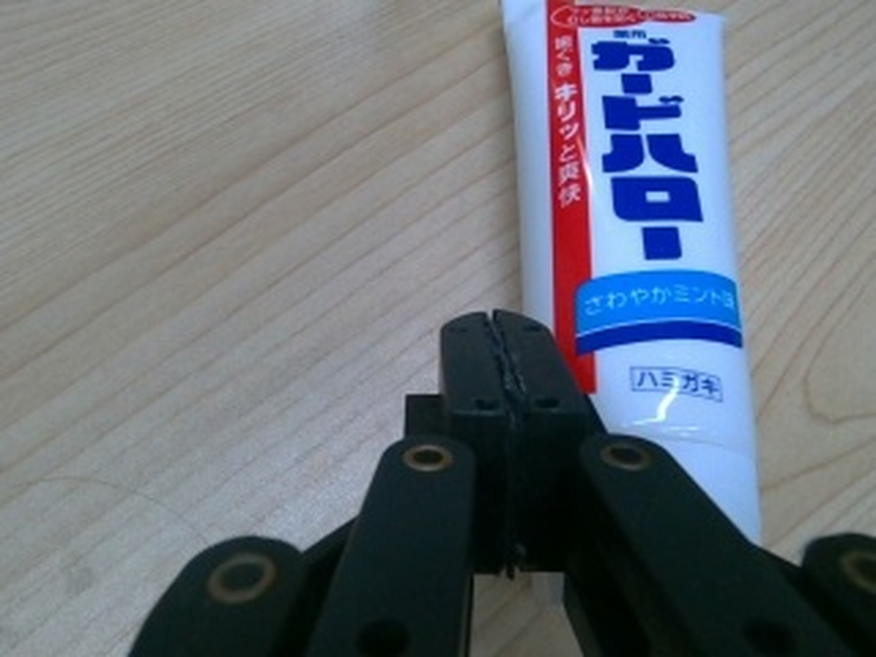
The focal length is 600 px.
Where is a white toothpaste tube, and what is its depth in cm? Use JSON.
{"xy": [617, 88], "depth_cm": 13.4}
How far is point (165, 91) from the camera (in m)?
0.163
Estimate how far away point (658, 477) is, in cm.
6.7
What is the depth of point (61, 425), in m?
0.130
